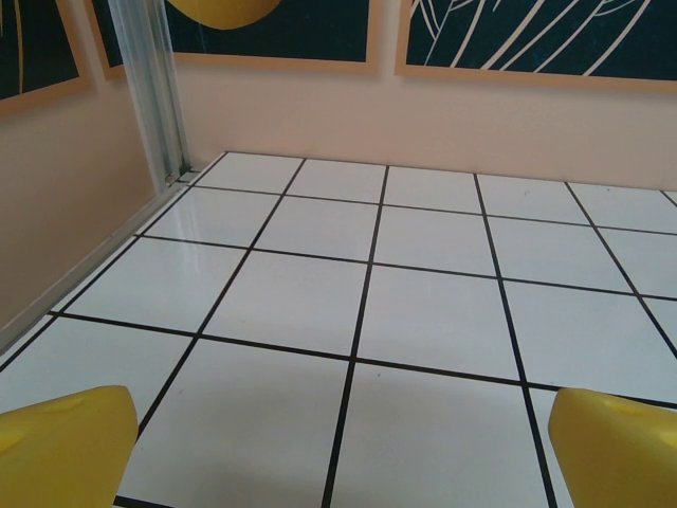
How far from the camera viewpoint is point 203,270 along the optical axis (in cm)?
32.2

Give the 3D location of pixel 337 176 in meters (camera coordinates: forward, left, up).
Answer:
(0.469, -0.002, 0.090)

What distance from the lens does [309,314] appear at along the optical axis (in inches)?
11.18

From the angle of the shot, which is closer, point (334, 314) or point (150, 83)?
point (334, 314)

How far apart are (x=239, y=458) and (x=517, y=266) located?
25.0cm

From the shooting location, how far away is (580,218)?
0.401 metres

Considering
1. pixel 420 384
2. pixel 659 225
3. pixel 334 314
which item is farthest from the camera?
pixel 659 225

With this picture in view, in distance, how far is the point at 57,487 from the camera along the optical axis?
61 millimetres

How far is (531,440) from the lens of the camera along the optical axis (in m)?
0.210

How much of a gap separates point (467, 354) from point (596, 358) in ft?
0.263

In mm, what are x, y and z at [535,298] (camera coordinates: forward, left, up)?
(302, -145, -31)

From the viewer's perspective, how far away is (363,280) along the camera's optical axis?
1.032ft

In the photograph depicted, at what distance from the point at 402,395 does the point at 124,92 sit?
1.386 feet

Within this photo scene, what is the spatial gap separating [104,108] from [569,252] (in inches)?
18.08

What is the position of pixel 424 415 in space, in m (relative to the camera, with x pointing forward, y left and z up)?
(0.221, -0.047, -0.084)

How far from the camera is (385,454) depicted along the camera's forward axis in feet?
0.667

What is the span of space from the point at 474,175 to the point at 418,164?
0.065 m

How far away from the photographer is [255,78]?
468 millimetres

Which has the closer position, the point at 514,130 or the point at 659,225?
the point at 659,225

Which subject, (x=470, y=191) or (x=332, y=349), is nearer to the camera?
(x=332, y=349)

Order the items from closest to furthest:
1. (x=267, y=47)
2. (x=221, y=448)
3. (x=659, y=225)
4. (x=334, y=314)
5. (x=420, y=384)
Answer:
1. (x=221, y=448)
2. (x=420, y=384)
3. (x=334, y=314)
4. (x=659, y=225)
5. (x=267, y=47)

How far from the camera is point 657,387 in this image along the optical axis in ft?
0.782

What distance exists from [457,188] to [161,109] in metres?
0.349
